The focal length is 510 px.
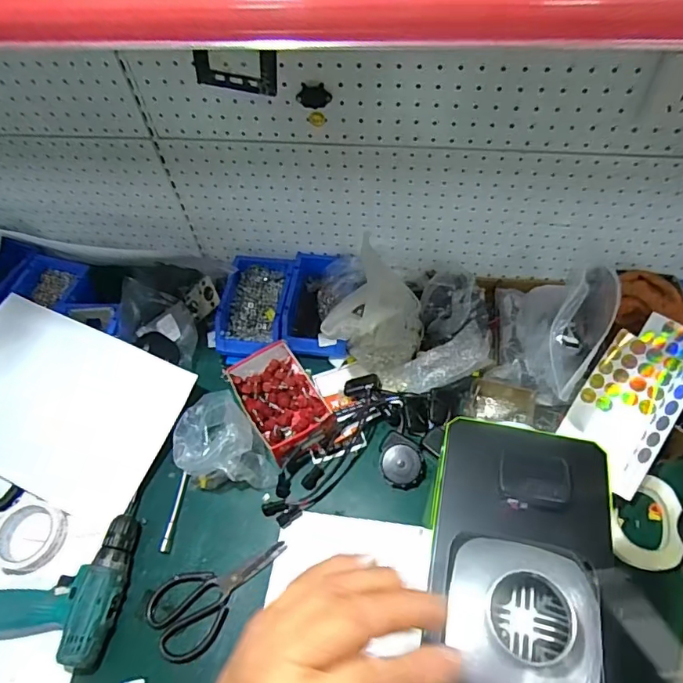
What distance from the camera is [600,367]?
2.482 feet

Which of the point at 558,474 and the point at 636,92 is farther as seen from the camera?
the point at 636,92

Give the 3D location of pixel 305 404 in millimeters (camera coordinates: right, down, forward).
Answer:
(-60, 104, 829)

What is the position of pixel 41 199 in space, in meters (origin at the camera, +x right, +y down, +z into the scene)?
(-0.567, -0.269, 0.956)

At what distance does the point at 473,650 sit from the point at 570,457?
170 millimetres

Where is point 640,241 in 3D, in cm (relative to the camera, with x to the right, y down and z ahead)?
(46.9, -15.7, 79.3)

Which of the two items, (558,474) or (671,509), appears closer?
(558,474)

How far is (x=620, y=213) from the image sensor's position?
2.477ft

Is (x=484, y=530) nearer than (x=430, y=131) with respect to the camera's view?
Yes

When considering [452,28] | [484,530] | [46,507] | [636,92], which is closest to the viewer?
[452,28]

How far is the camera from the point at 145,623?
2.202 feet

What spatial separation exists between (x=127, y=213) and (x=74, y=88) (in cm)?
23.3

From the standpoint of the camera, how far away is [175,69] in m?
0.682

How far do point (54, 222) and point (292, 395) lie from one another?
616 mm

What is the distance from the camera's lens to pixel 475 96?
2.098 ft

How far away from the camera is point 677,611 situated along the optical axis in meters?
0.648

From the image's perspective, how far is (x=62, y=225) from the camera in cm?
101.4

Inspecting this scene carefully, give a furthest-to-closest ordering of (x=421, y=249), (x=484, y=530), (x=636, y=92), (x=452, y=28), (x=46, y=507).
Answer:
1. (x=421, y=249)
2. (x=46, y=507)
3. (x=636, y=92)
4. (x=484, y=530)
5. (x=452, y=28)

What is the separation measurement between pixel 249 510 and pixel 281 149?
539 mm

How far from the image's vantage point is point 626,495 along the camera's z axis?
0.703m

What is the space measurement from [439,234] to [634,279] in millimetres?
316

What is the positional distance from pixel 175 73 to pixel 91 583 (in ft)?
2.260

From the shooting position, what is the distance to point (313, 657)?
0.239 m
